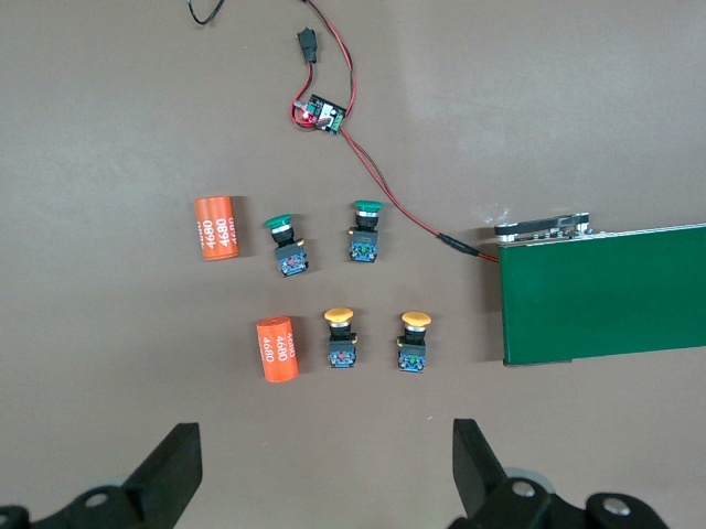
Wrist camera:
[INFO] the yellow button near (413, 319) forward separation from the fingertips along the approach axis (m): 0.405
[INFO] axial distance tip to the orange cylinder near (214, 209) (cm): 38.6
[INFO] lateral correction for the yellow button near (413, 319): right
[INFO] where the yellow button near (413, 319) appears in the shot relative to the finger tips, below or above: above
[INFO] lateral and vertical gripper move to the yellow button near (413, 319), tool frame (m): right by 0.085, then down by 0.040
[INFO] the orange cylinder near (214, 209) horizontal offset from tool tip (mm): left by 170
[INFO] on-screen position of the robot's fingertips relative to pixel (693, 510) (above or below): above
